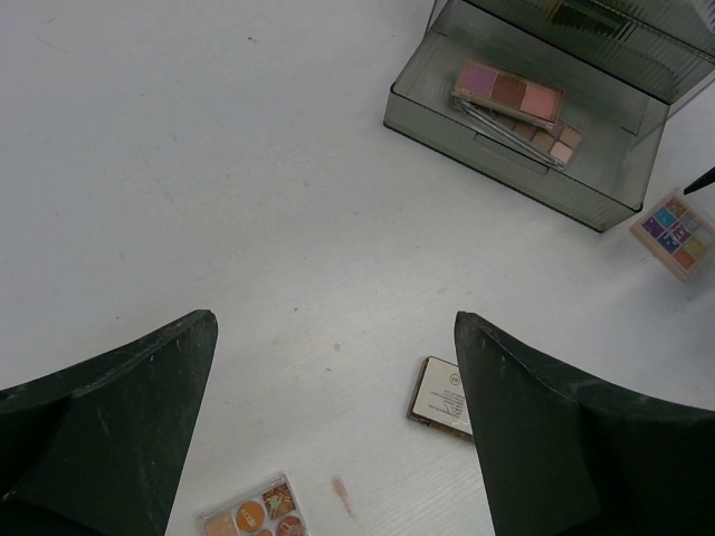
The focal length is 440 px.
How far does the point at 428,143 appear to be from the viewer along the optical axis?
42.2 centimetres

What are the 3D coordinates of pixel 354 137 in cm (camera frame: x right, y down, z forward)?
(0.6, -12.9, 42.2)

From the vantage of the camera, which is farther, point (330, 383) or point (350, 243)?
point (350, 243)

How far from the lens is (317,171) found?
0.405m

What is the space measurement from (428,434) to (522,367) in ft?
0.866

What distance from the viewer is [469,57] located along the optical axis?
1.434 feet

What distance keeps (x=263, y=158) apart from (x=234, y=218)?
66 millimetres

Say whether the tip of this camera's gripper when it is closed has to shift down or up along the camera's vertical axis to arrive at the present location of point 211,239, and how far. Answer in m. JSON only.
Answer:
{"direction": "up", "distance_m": 0.044}

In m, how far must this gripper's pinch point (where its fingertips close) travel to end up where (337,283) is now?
0.220

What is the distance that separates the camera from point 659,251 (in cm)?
40.9

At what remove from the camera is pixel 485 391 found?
0.117 metres

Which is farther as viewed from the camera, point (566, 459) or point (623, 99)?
point (623, 99)

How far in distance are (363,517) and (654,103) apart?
1.595ft

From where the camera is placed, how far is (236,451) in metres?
0.317

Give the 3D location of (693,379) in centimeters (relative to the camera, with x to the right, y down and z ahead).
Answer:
(29.6, 9.2, 37.3)

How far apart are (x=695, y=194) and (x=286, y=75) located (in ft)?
1.417

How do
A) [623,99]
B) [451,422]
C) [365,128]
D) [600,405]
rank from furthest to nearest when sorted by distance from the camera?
[623,99]
[365,128]
[451,422]
[600,405]

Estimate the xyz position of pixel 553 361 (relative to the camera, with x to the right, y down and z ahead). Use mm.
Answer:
(46, 20, 98)

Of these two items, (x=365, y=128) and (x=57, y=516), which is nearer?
(x=57, y=516)

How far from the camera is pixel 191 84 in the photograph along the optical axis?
0.425m

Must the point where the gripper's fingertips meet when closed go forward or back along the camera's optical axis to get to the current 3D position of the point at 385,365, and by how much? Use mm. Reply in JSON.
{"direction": "forward", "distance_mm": 200}

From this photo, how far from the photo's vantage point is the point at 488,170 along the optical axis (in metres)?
0.413

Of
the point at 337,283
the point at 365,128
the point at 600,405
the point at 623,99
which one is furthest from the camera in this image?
the point at 623,99

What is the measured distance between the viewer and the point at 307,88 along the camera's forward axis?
43.7cm

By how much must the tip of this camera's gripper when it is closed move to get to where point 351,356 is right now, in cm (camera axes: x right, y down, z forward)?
(0.7, 5.0, 20.0)

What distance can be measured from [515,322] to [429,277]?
0.082 metres

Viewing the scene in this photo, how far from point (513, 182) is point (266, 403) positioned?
296mm
